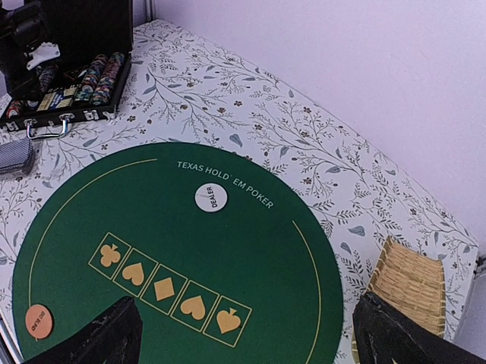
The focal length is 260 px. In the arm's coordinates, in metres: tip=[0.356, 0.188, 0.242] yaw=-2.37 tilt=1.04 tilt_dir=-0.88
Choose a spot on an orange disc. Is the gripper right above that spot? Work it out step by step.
Orange disc: at (39, 324)
Spot straight below the gripper: (223, 326)
Error right in the image ≈ -0.253 m
Error up in the image ≈ -0.034 m
Image right, in the arm's axes = (cos(yaw), sin(yaw)) = (cos(-2.37), sin(-2.37)) = (-0.717, -0.697)
Image up, in the arm's axes = (-sin(yaw), cos(yaw)) = (0.697, -0.717)
Move = error right · image right + error up · image up = -0.253 · (-0.717, -0.697) + (-0.034) · (0.697, -0.717) = (0.158, 0.201) m
New position = tip + move = (0.356, 0.188) + (0.158, 0.201) = (0.514, 0.389) m
Length of the move = √(0.158² + 0.201²) = 0.256 m
Lined up (within 0.02 m)? 0.256 ≥ 0.02, so no
